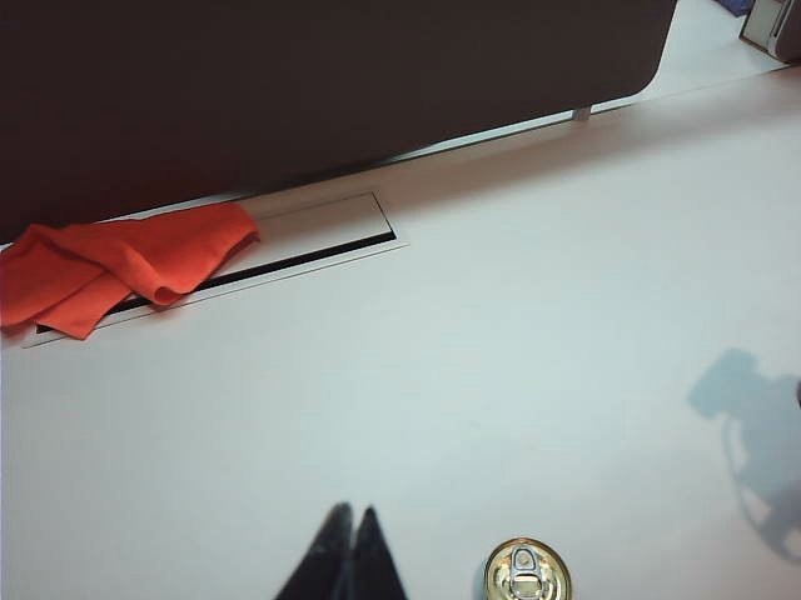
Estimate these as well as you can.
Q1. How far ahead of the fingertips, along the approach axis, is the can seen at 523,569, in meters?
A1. Close to 0.148 m.

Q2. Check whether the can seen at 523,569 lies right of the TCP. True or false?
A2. true

